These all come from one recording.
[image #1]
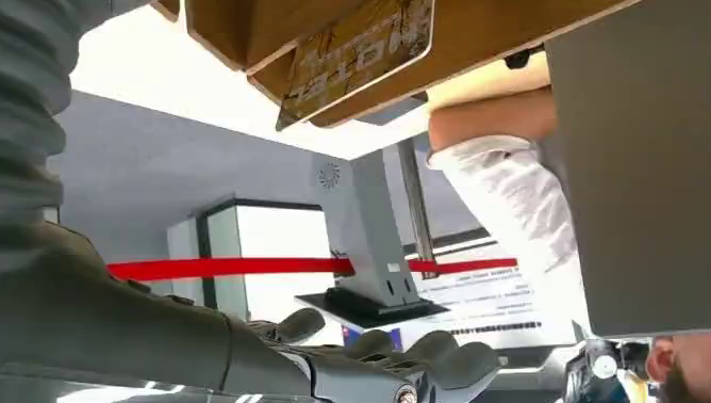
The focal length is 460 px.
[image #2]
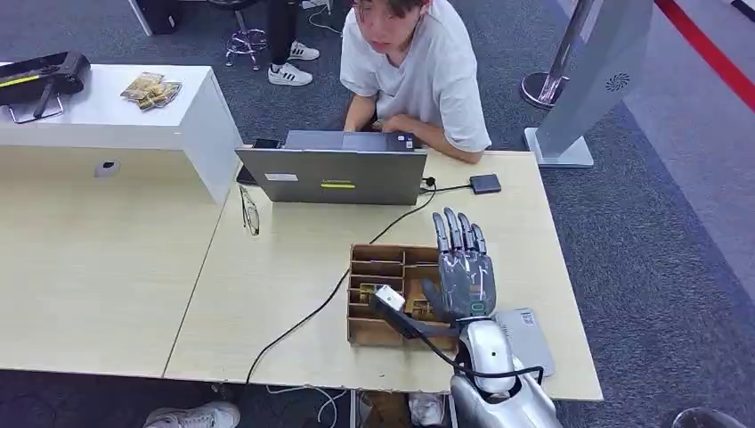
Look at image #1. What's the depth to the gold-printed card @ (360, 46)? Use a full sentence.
Looking through the camera, the gold-printed card @ (360, 46) is about 135 millimetres away.
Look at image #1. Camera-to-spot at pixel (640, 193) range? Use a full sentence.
By my estimate, the spot at pixel (640, 193) is 253 millimetres from the camera.
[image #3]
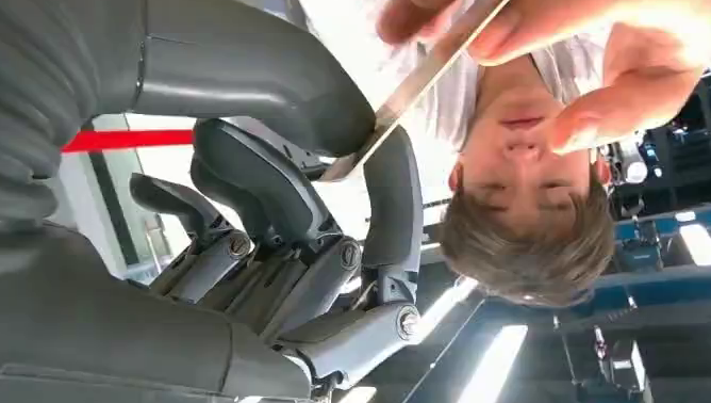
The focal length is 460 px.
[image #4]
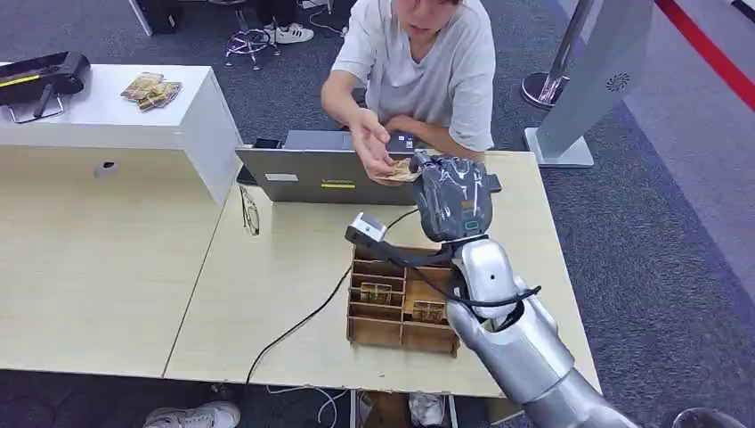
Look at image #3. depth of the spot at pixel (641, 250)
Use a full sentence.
In camera coordinates, the spot at pixel (641, 250) has a depth of 3990 millimetres.
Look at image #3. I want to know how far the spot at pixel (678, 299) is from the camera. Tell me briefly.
The spot at pixel (678, 299) sits 3494 millimetres from the camera.
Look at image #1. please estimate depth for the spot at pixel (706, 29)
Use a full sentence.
Seen from the camera, the spot at pixel (706, 29) lies at a depth of 267 millimetres.
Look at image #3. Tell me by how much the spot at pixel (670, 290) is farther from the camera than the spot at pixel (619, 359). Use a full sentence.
The spot at pixel (670, 290) is farther from the camera than the spot at pixel (619, 359) by 1607 millimetres.
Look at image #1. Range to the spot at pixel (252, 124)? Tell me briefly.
The depth of the spot at pixel (252, 124) is 525 millimetres.
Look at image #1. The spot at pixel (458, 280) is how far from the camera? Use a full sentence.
The estimated depth of the spot at pixel (458, 280) from the camera is 7453 millimetres.
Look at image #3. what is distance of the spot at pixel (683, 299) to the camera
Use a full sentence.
From where the picture was taken, the spot at pixel (683, 299) is about 3481 millimetres away.
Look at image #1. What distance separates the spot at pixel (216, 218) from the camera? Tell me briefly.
The spot at pixel (216, 218) sits 3616 millimetres from the camera.
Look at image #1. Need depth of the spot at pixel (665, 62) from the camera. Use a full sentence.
The spot at pixel (665, 62) is at a depth of 273 millimetres.
